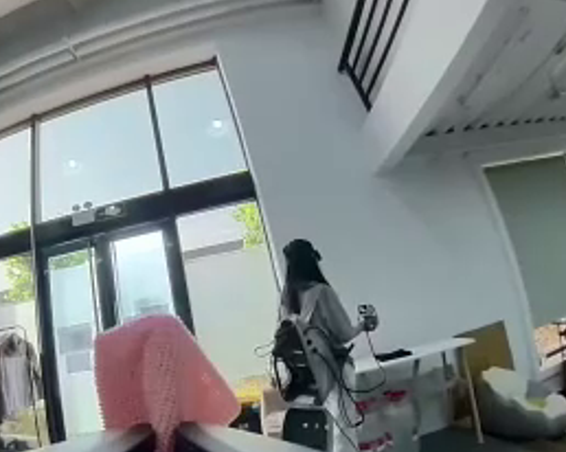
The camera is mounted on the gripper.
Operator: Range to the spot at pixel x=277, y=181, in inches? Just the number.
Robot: 123.6
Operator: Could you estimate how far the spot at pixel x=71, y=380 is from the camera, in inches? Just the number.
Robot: 101.0
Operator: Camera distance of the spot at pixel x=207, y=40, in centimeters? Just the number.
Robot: 363.0
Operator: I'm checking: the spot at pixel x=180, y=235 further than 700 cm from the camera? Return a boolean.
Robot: false
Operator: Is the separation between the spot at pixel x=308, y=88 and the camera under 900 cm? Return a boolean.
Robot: true
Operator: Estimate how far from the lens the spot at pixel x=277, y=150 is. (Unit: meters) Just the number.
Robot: 3.238
